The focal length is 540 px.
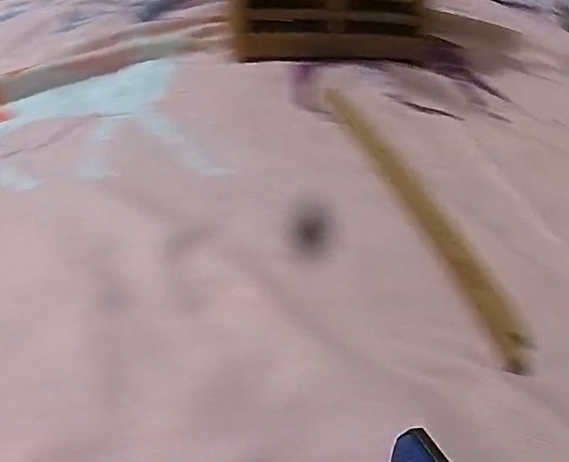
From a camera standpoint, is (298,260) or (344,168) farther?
(344,168)

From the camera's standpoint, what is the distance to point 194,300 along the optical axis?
17.3 centimetres

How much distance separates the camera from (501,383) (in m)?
0.154

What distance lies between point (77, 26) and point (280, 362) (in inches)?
15.46

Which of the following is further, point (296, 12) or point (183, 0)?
point (183, 0)

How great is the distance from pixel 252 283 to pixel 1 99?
22.2cm

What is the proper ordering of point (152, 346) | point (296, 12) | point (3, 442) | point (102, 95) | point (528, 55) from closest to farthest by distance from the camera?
point (3, 442)
point (152, 346)
point (102, 95)
point (296, 12)
point (528, 55)

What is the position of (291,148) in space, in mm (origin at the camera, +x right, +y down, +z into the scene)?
(4, -40, 263)

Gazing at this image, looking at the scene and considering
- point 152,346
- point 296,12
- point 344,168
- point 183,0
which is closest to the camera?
point 152,346

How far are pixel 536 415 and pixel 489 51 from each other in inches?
14.40

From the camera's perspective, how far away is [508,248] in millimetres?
211

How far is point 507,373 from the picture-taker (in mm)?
157

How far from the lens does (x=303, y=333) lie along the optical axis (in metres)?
0.165

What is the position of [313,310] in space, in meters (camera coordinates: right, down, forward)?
(0.010, 0.026, 0.174)

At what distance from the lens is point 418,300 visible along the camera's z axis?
0.595 ft

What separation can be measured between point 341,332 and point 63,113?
21.1cm

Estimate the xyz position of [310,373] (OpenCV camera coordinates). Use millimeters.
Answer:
(8, 41, 152)

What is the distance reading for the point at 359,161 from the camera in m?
0.256

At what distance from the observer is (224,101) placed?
303mm

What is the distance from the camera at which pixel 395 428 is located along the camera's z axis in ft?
0.454

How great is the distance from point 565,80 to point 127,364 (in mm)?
410

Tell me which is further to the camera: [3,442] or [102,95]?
[102,95]

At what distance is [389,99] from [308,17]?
3.34 inches
